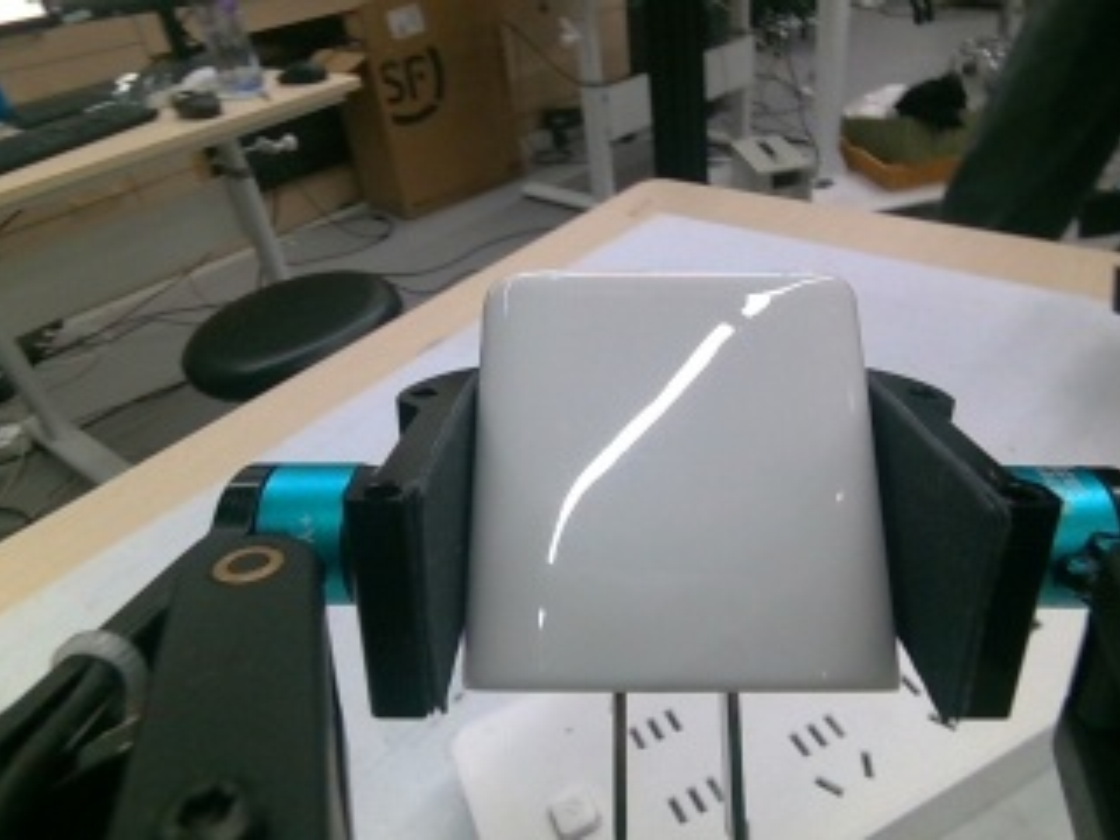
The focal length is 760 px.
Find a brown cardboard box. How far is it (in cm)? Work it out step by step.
Pixel: (432, 124)
Opposite edges: (349, 114), (508, 91)
Size in the image = √((508 - 349)² + (114 - 91)²) = 161 px
Physical size ≈ 56.3 cm
Distance = focal length · physical size / size in the image = 760 · 56.3 / 161 = 265.8 cm
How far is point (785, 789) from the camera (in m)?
0.22
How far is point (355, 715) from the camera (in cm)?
28.5
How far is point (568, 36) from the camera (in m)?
2.17
